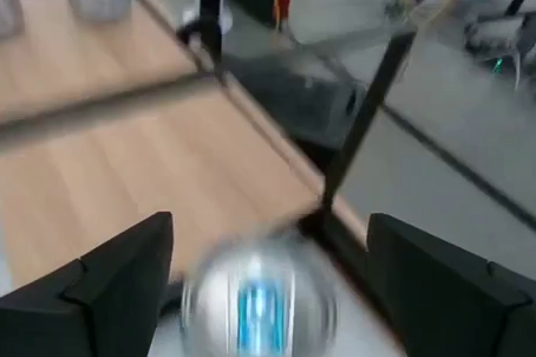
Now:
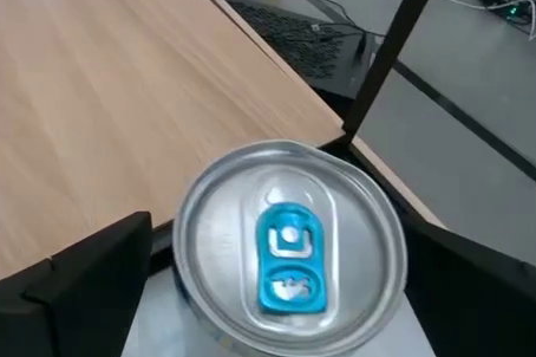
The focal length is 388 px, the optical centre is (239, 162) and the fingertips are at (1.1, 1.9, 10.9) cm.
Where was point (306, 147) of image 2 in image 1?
[282, 230]
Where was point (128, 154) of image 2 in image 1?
[136, 215]
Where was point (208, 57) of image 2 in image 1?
[206, 131]
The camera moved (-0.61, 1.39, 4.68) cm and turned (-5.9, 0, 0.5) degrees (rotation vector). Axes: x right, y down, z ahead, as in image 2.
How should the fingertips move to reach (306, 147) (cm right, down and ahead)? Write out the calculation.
Match in image 1: (282, 230)
Lens distortion: small
Corrected for the turn = (282, 230) rotated by (5.9, 0, -0.5) degrees = (282, 189)
Parallax in y = 189 - 147 = 42 px
Pixels from centre = 189 - 162 = 27 px
Depth = (focal length × move down - pixels from centre × move ahead) / parallax = (388 × 1.39 - 27 × 4.68) / 42 = (539.32 - 126.36) / 42 = 412.96 / 42 = 9.8 cm
Right of the camera = (x - centre x) × depth / focal length = (306 - 239) × 9.8 / 388 = 1.7 cm
Down from the camera = (y - centre y) × depth / focal length = (147 - 162) × 9.8 / 388 = -0.4 cm
From the fingertips = (right, down, depth) - fingertips = (1.7, -0.4, 9.8) - (1.1, 1.9, 10.9) = (0.6, -2.3, -1.1) cm
Between the fingers? no
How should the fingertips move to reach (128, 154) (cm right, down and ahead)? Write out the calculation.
Match in image 1: (136, 215)
Lens distortion: small
Corrected for the turn = (136, 215) rotated by (5.9, 0, -0.5) degrees = (137, 176)
Parallax in y = 176 - 154 = 22 px
Pixels from centre = 176 - 162 = 14 px
Depth = (focal length × move down - pixels from centre × move ahead) / parallax = (388 × 1.39 - 14 × 4.68) / 22 = (539.32 - 65.52) / 22 = 473.8 / 22 = 21.5 cm
Right of the camera = (x - centre x) × depth / focal length = (128 - 239) × 21.5 / 388 = -6.2 cm
Down from the camera = (y - centre y) × depth / focal length = (154 - 162) × 21.5 / 388 = -0.4 cm
From the fingertips = (right, down, depth) - fingertips = (-6.2, -0.4, 21.5) - (1.1, 1.9, 10.9) = (-7.3, -2.3, 10.6) cm
Between the fingers? no
